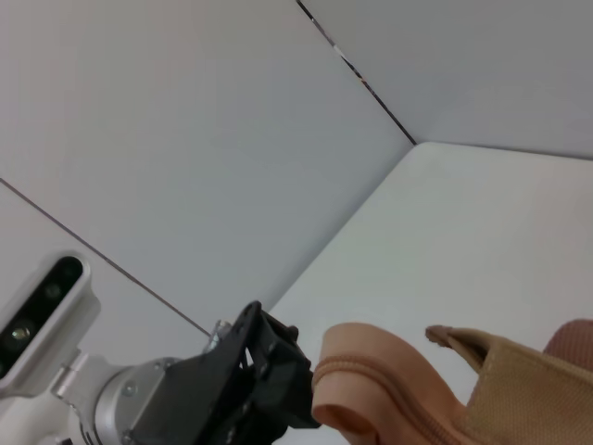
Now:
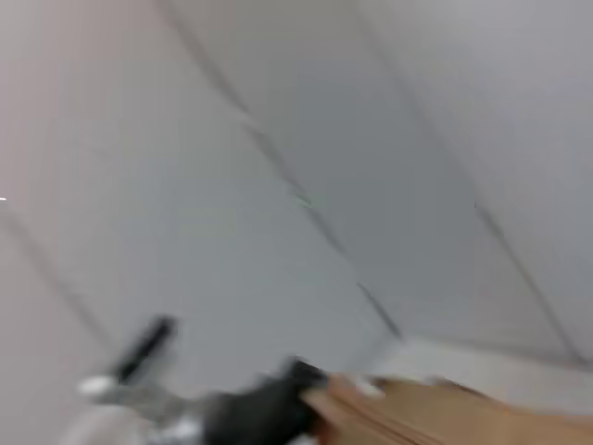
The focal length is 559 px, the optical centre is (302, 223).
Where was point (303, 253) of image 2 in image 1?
[279, 55]
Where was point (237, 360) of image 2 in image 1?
[219, 206]
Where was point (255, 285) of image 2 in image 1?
[222, 109]
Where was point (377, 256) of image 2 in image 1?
[381, 44]
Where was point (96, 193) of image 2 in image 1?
out of view
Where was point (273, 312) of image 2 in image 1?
[253, 141]
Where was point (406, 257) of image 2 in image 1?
[425, 41]
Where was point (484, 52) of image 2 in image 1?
out of view
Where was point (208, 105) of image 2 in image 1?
out of view
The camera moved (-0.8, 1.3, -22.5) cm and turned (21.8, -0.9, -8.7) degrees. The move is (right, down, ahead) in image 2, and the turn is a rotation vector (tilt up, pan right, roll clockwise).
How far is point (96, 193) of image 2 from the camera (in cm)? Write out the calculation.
Match in image 1: out of view, so can't triangulate
Estimated depth ≈ 85.4 cm
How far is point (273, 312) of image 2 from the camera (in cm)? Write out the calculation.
Match in image 1: (253, 141)
Lens distortion: small
With the camera's turn undone = (253, 141) rotated by (-21.8, 0.9, 8.7) degrees = (258, 350)
Shift in y = 350 − 312 = 38 px
Pixels from centre = 350 − 223 = 127 px
Depth = (focal length × move down − pixels from centre × move ahead) / shift = (559 × 1.3 − 127 × (-22.5)) / 38 = (726.7 − (-2857.5)) / 38 = 3584.2 / 38 = 94.3 cm
